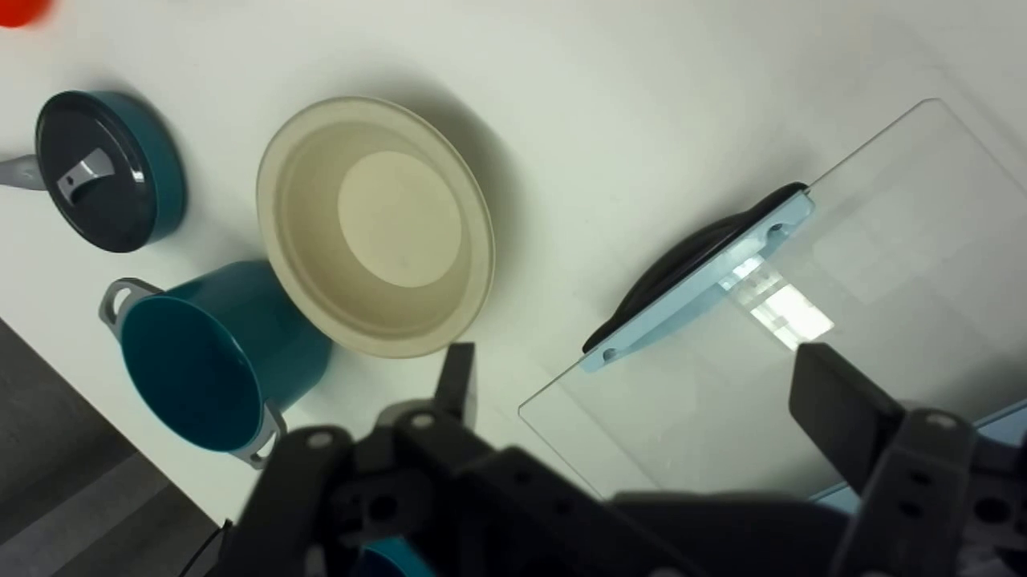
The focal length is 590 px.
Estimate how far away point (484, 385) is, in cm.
39.6
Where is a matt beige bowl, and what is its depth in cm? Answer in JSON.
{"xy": [375, 227], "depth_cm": 37.7}
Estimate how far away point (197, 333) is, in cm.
43.8
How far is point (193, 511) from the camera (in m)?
0.835
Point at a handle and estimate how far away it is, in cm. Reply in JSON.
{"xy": [273, 423], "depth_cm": 36.6}
